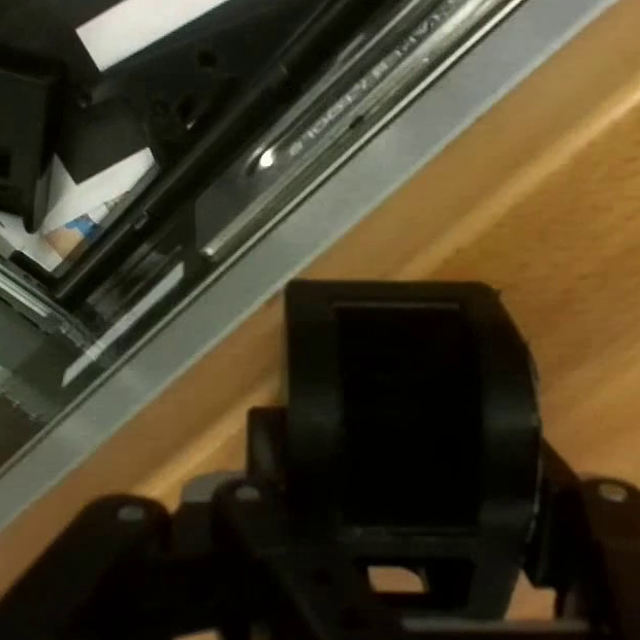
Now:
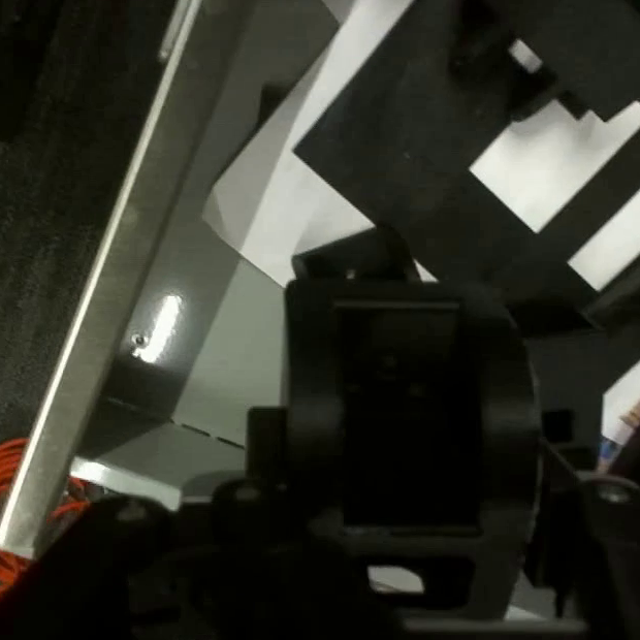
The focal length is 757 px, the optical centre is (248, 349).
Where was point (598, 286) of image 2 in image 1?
[101, 67]
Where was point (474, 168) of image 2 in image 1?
out of view
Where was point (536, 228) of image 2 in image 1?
out of view
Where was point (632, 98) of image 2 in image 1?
out of view
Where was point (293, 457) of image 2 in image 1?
on the gripper
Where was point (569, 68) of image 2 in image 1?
out of view
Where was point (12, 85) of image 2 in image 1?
out of view
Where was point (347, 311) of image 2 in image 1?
moved
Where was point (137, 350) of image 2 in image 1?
out of view
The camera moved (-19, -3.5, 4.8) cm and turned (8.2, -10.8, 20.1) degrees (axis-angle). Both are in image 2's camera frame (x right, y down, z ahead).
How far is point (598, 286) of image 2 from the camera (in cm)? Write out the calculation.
Same point in image 1: (101, 67)
Lens distortion: small
Without the rotation = (101, 67) rotated by (-8.2, 10.8, -20.1) degrees = (182, 228)
Parallax in x = 182 - 598 = -416 px
Pixels from centre = 182 - 248 = -66 px
Depth = (focal length × move right - pixels from centre × move ahead) / parallax = (757 × (-19) - (-66) × 4.8) / (-416) = (-14383 - (-316.8)) / (-416) = -14066.2 / (-416) = 33.8 cm
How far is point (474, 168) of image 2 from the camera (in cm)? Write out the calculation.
Same point in image 1: out of view, so can't triangulate
Estimated depth ≈ 31.5 cm
